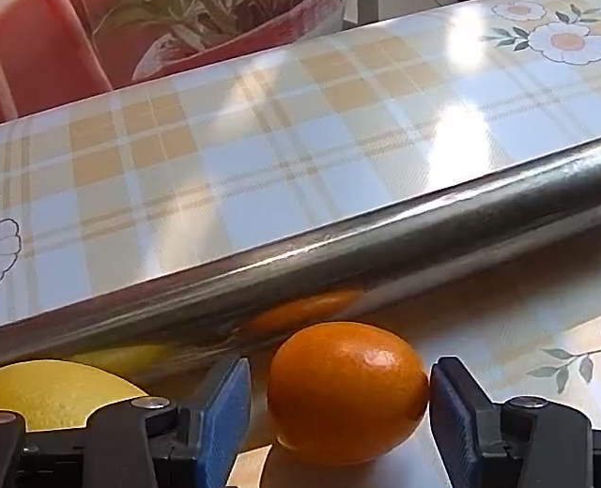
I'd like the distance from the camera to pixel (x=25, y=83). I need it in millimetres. 547 mm
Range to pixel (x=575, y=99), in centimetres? 26.8 cm
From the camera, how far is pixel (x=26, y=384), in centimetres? 13.7 cm
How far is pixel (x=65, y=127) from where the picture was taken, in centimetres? 28.7 cm
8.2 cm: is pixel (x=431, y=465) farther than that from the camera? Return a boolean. true
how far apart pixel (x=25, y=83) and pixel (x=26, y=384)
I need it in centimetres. 47.3 cm
